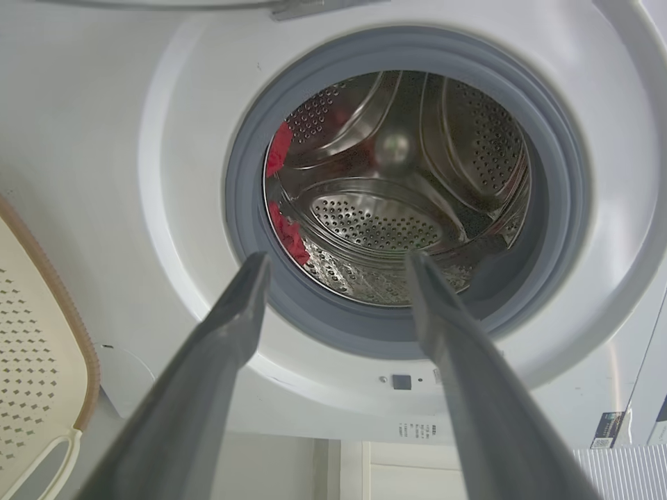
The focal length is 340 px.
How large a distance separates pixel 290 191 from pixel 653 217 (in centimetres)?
62.1

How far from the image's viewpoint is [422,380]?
422 millimetres

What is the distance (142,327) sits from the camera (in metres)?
0.443

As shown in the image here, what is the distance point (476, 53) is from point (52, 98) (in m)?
0.389

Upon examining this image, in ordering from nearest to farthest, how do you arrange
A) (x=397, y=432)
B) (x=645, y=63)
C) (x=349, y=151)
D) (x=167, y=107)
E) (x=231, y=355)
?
(x=231, y=355)
(x=645, y=63)
(x=167, y=107)
(x=397, y=432)
(x=349, y=151)

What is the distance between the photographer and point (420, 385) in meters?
0.427

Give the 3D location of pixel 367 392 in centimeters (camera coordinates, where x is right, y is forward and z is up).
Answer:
(4.4, 44.5, -18.4)

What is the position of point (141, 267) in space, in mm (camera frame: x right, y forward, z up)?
(-220, 398, -20)

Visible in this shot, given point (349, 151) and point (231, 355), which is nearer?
point (231, 355)

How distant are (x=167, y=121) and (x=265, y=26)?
132 millimetres

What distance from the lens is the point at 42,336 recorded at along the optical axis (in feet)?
1.232

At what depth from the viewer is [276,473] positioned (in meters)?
1.110

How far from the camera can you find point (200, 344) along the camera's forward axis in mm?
79

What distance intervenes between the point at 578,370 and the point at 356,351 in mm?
241

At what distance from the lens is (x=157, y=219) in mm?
374

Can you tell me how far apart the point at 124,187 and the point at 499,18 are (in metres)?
0.374

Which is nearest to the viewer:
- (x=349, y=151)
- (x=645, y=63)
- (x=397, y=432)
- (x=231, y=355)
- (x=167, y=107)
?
(x=231, y=355)

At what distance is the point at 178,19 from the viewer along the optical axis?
27.4 cm

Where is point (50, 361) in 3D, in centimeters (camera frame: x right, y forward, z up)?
(-31.9, 38.9, -12.6)

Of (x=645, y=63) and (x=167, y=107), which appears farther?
(x=167, y=107)

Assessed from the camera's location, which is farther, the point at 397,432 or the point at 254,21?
the point at 397,432

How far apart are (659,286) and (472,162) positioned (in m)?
0.404

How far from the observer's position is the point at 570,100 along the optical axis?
262 mm
